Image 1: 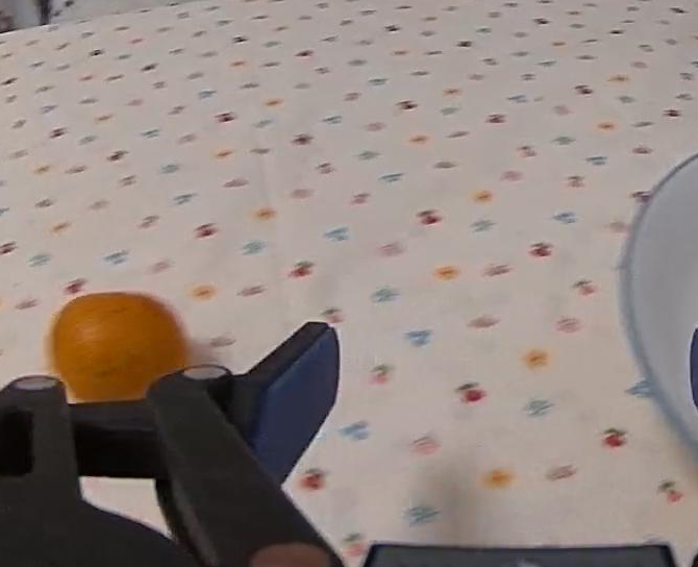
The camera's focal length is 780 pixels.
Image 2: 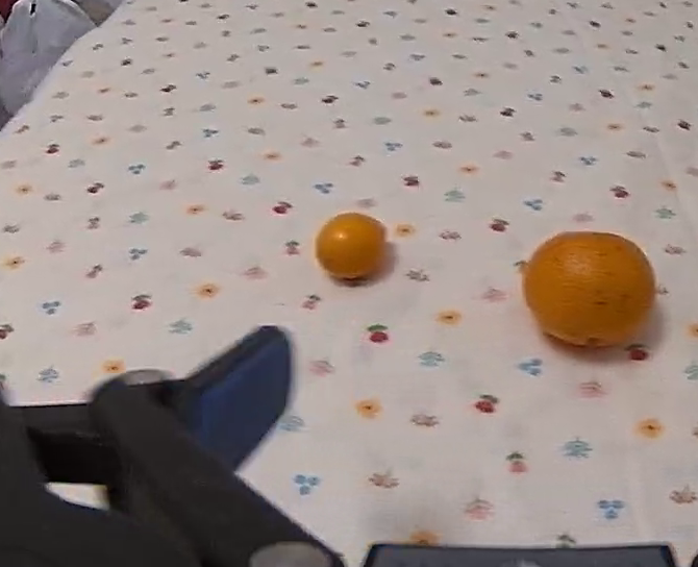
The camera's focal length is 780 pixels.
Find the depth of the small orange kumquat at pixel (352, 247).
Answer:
~280 mm
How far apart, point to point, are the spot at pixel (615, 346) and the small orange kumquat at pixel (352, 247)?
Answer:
~99 mm
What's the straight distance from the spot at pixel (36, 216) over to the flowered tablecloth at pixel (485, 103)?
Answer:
~222 mm
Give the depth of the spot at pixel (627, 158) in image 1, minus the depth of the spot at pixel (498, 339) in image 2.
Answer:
56 mm
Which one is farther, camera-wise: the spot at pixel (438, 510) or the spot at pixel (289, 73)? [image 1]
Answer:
the spot at pixel (289, 73)
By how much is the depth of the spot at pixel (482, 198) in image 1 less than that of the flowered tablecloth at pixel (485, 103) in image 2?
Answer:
63 mm
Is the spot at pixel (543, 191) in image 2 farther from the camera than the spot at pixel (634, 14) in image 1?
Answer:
nope
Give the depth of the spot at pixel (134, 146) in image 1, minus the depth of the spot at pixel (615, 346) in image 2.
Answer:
99 mm
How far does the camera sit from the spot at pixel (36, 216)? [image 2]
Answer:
~325 mm
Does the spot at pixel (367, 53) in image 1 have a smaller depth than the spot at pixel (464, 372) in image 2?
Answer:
nope
